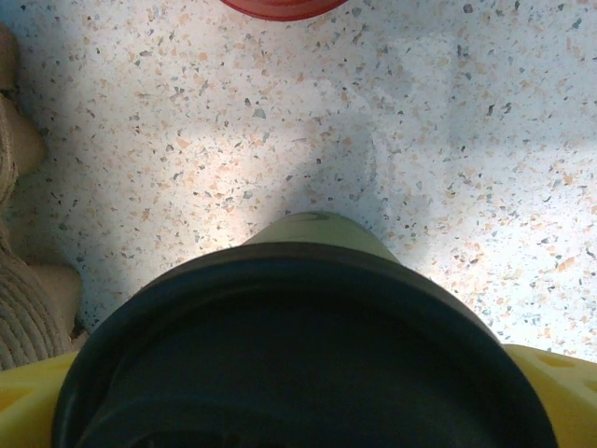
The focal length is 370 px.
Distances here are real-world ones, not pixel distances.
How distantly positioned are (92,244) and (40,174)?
4.0cm

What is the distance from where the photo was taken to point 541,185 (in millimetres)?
152

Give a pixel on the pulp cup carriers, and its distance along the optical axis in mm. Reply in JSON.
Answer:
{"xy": [19, 281], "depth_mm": 128}

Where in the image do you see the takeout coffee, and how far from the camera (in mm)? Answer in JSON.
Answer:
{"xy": [298, 346], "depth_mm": 52}

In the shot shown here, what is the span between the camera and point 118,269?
17.8cm

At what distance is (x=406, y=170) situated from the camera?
0.510 feet

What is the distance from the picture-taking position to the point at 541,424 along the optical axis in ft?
0.213

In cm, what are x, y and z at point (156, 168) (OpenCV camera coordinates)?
(-6.5, -2.7, 16.5)

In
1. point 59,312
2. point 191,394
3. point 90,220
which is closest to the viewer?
point 191,394

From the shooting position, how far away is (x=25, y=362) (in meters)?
0.119

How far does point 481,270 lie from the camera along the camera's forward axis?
0.163 meters

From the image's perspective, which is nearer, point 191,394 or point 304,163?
point 191,394

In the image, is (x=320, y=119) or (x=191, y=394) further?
(x=320, y=119)

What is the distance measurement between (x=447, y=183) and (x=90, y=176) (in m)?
0.160

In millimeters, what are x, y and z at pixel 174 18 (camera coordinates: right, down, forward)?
(-52, -87, 149)

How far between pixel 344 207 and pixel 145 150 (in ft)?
0.304

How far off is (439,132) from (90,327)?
193 millimetres

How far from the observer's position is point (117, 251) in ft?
0.578

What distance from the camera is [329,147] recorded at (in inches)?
6.14
